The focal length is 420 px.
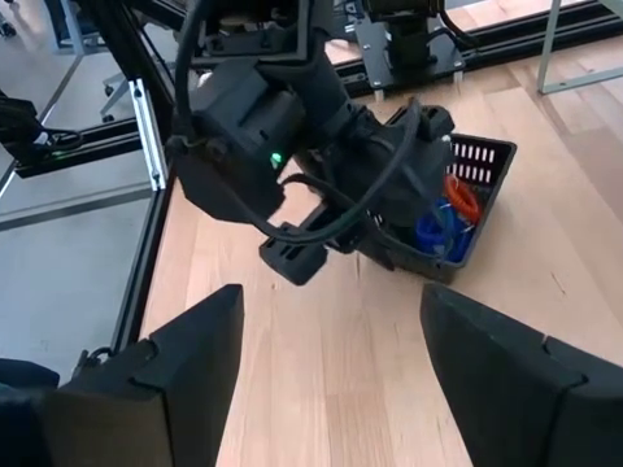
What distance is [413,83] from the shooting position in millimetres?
577

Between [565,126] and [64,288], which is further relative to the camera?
[64,288]

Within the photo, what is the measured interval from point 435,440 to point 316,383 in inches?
3.99

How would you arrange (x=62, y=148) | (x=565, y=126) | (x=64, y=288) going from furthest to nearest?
(x=64, y=288) > (x=62, y=148) > (x=565, y=126)

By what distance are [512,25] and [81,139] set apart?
0.678m

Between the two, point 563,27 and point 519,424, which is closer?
point 519,424

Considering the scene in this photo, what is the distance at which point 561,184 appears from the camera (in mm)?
429

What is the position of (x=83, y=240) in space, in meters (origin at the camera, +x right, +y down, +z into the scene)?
(-1.006, 0.031, 1.823)

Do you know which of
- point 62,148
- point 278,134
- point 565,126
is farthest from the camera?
point 62,148

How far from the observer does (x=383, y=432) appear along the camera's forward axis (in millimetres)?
320

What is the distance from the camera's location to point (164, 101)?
1.959ft

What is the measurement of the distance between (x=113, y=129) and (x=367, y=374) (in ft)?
1.856

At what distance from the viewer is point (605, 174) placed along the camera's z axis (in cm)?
42.5

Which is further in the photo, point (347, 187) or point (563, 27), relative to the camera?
point (563, 27)

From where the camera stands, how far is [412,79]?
22.49 inches

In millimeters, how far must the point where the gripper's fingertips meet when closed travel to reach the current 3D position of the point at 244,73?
159

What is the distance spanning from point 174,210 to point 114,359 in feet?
1.648

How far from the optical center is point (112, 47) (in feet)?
1.733

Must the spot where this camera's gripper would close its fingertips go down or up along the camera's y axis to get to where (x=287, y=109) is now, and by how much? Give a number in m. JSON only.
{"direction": "up", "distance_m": 0.087}

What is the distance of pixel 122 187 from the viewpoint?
2010mm

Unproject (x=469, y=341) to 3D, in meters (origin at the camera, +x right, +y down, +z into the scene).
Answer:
(0.031, 0.021, 0.084)

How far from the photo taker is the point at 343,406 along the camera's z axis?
0.339m

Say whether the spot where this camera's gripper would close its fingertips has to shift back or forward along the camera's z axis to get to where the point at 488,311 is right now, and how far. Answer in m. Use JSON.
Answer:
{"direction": "back", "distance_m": 0.022}

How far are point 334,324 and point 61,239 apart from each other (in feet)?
6.159

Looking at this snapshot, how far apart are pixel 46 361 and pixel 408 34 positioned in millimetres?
1566

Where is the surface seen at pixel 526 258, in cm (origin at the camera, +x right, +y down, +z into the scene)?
(19.4, 2.3, 38.6)

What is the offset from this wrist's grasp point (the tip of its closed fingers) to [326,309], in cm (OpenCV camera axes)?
(0.7, 5.3, 28.9)
